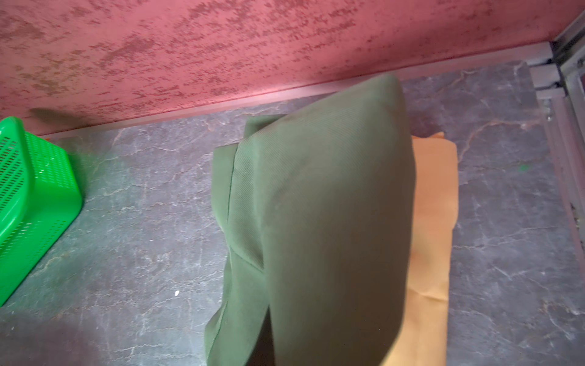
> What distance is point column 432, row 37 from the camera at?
248mm
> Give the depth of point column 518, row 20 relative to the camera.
225mm
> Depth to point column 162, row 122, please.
410mm
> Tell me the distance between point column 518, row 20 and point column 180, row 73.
436mm
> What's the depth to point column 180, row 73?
323mm
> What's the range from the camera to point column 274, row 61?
291mm
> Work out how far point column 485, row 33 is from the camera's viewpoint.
241mm
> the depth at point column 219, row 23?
239mm
